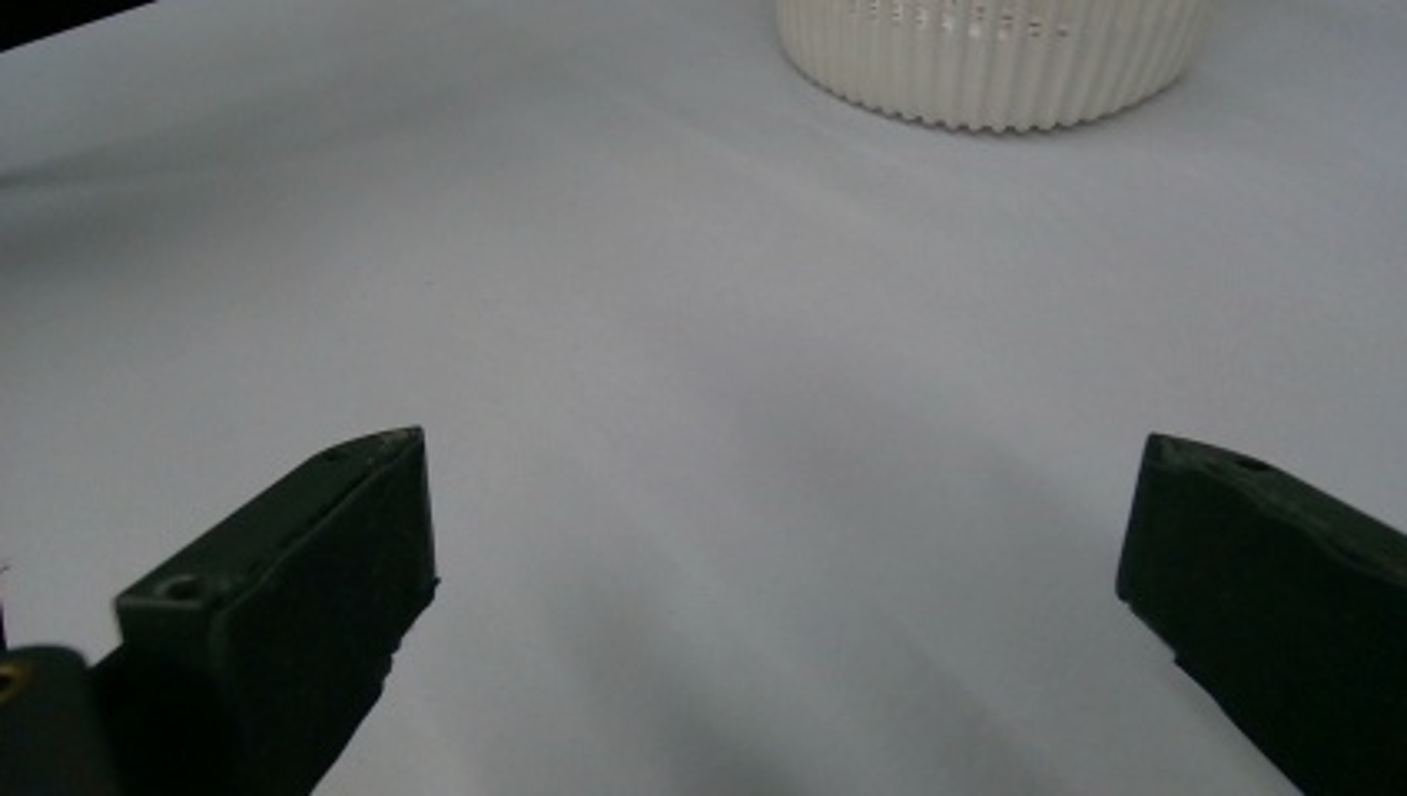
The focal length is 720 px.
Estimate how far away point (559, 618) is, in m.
0.14
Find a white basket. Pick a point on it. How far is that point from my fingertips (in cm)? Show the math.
Where the fingertips would meet: pixel (759, 439), depth ≈ 11.2 cm
White basket: pixel (983, 64), depth ≈ 21.1 cm
Forward = object depth - fingertip depth = 21.1 - 11.2 = 9.9 cm
Right of the fingertips ≈ 7.4 cm
Down from the fingertips ≈ -10.4 cm
Straight-line distance = sqrt(forward^2 + right^2 + down^2) = sqrt(9.9^2 + 7.4^2 + (-10.4)^2) = 16.2 cm
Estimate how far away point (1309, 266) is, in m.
0.17
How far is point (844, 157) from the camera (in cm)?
23.3
